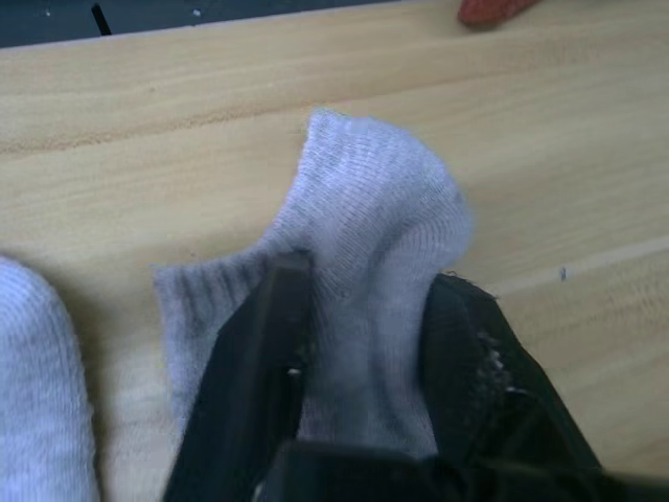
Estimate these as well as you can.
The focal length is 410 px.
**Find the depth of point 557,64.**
5.6 inches, roughly.

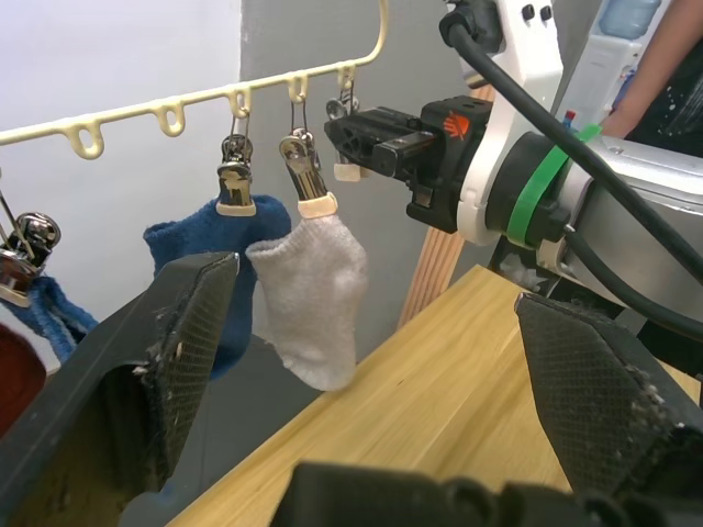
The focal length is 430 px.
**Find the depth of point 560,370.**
3.3 inches, roughly.

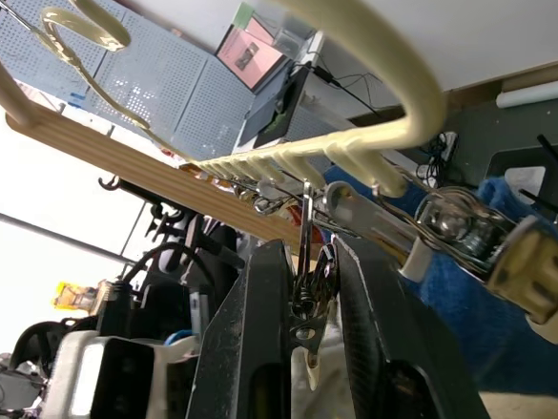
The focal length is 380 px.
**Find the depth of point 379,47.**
2.7 inches, roughly.

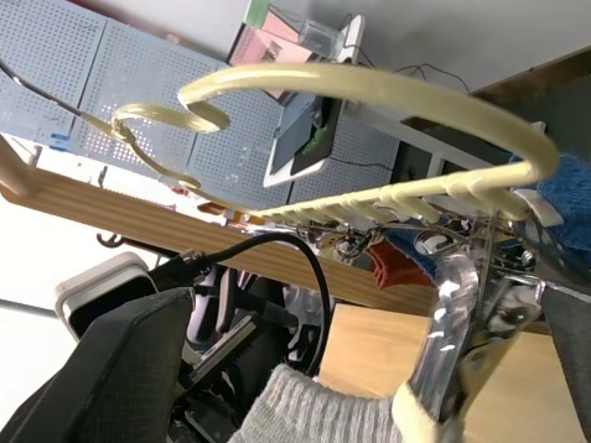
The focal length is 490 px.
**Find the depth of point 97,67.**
63.2 inches, roughly.

